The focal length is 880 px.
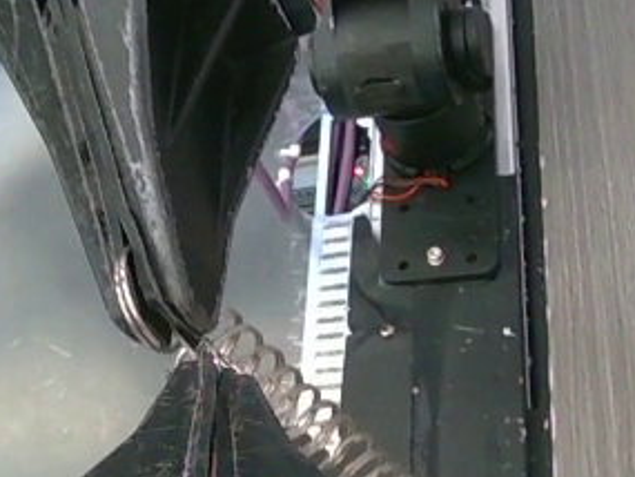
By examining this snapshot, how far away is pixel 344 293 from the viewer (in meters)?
0.53

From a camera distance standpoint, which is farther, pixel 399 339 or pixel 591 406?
pixel 399 339

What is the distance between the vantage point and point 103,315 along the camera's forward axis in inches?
23.22

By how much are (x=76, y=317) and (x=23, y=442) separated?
0.09 meters

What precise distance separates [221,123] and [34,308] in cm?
46.6

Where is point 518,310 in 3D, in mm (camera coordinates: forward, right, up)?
(492, 109, -40)

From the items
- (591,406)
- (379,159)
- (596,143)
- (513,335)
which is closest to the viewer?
(591,406)

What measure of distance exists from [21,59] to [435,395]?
1.178ft

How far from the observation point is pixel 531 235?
519mm

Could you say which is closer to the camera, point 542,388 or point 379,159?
point 542,388

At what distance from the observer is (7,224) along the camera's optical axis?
0.67m

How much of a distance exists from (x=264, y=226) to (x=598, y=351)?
0.736 ft

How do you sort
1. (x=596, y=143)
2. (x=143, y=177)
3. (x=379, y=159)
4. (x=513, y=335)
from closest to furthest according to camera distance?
(x=143, y=177) → (x=513, y=335) → (x=596, y=143) → (x=379, y=159)

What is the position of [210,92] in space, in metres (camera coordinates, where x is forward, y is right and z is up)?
(0.187, -0.023, 0.031)

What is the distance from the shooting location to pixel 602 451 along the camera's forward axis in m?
0.44

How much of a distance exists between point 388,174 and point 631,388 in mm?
192

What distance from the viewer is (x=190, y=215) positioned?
6.72 inches

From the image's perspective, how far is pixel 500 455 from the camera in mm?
454

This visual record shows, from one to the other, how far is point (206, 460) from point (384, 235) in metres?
0.44

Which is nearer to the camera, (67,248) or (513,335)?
(513,335)

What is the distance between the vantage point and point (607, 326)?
1.548 feet

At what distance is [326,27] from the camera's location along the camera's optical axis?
1.474ft

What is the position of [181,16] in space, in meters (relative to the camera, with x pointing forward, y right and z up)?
(0.189, -0.030, 0.048)
